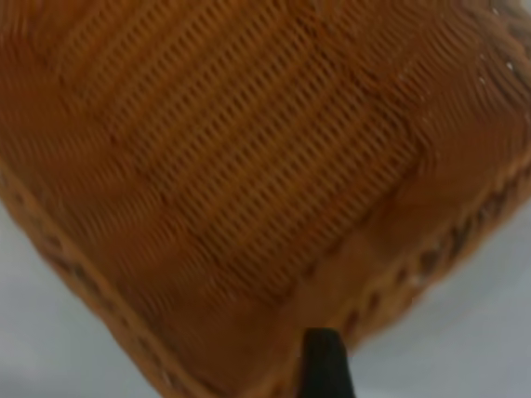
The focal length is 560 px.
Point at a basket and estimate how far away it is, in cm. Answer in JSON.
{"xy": [214, 167], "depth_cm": 31.2}
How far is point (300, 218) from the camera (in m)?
0.30
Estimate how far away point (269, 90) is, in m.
0.31
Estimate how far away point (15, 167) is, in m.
0.25
